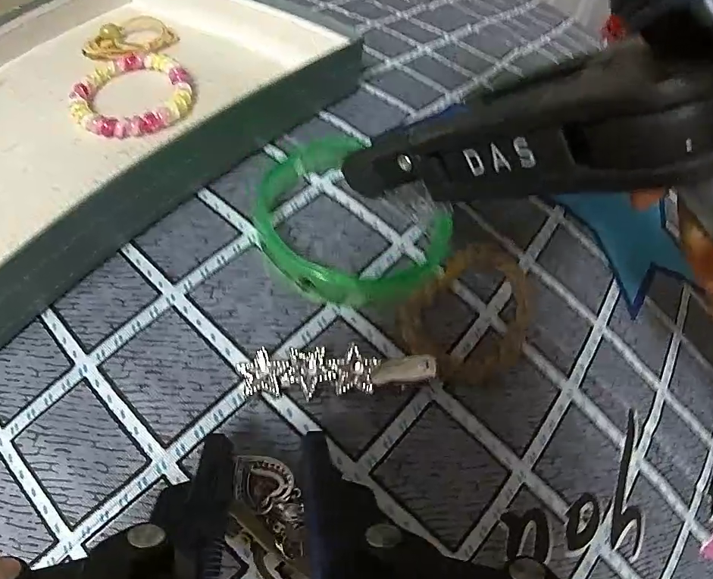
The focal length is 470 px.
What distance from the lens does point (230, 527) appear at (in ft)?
0.371

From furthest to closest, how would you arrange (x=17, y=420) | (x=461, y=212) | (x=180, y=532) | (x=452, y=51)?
(x=452, y=51) > (x=461, y=212) > (x=17, y=420) > (x=180, y=532)

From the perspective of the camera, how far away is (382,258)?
6.99 inches

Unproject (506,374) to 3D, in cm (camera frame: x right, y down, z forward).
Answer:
(5.5, 2.9, 16.1)

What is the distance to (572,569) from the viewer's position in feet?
0.414

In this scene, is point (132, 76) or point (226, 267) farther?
point (132, 76)

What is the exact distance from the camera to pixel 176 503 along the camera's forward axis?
81 mm

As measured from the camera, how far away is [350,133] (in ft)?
0.710

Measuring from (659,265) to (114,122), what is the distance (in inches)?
11.13

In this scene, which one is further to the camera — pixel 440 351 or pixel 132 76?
pixel 132 76

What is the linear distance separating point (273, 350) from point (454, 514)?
7.9 centimetres

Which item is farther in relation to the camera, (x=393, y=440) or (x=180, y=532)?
(x=393, y=440)

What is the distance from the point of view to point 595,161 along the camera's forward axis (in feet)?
0.268

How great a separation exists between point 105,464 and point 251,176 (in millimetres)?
128

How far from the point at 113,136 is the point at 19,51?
0.146 metres

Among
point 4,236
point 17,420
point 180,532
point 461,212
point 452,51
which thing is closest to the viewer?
point 180,532

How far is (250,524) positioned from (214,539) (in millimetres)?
43

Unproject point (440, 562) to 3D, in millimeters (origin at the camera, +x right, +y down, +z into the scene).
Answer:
(16, 45, 68)

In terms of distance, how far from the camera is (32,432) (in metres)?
0.116

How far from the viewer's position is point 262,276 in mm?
163

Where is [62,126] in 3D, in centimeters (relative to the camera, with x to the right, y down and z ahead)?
(-13.9, -8.4, 18.7)

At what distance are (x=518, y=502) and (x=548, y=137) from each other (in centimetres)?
11.1

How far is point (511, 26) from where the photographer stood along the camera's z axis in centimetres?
35.2
